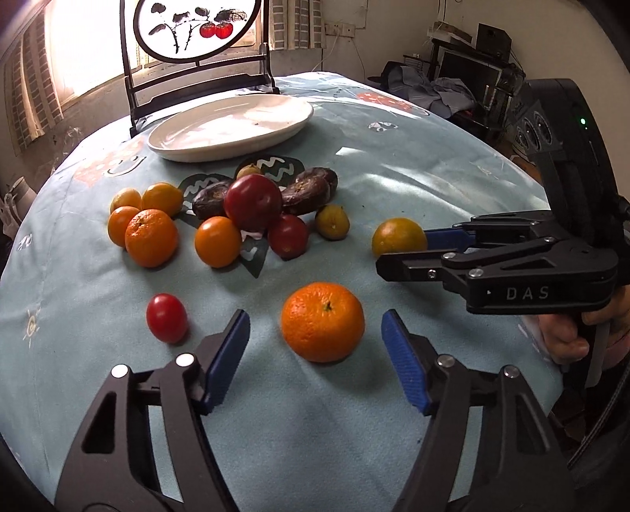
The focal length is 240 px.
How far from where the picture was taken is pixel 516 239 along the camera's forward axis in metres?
0.121

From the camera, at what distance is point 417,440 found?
89 millimetres

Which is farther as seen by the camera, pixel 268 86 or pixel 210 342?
pixel 268 86

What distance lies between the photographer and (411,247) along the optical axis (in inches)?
5.65

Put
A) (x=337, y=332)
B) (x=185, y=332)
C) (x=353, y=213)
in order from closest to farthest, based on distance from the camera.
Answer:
(x=337, y=332) → (x=185, y=332) → (x=353, y=213)

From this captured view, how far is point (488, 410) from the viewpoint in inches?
1.91

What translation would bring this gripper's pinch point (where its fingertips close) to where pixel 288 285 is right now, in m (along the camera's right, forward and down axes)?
(-0.017, 0.028, -0.011)

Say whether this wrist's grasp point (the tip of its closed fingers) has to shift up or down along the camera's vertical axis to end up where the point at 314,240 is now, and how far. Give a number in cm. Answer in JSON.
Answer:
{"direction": "up", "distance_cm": 4.2}

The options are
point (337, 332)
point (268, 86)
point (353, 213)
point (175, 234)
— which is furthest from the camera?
point (268, 86)

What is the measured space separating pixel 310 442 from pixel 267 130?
35.7 cm

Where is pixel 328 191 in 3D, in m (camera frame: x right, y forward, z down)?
(0.010, 0.184, -0.045)

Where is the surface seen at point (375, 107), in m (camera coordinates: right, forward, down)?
(0.119, 0.411, -0.283)

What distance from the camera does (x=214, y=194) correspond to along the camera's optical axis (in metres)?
0.195

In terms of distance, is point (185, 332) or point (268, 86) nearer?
point (185, 332)

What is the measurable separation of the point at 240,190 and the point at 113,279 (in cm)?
13.9

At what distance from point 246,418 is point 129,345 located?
0.310 feet

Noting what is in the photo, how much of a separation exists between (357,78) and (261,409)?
1543mm

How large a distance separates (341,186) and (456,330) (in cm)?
16.9

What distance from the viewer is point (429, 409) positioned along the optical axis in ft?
0.176

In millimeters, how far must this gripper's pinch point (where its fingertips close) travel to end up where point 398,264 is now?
56

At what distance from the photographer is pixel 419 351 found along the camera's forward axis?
76mm

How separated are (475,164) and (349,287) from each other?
0.978 ft

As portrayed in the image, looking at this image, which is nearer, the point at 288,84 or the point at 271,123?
the point at 271,123

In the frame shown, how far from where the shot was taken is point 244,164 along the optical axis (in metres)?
0.257

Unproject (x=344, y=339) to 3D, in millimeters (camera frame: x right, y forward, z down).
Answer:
(14, 111, 43)

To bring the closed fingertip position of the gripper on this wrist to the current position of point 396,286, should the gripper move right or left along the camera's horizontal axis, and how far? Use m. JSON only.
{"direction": "right", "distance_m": 0.057}

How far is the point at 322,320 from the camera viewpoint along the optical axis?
11.1cm
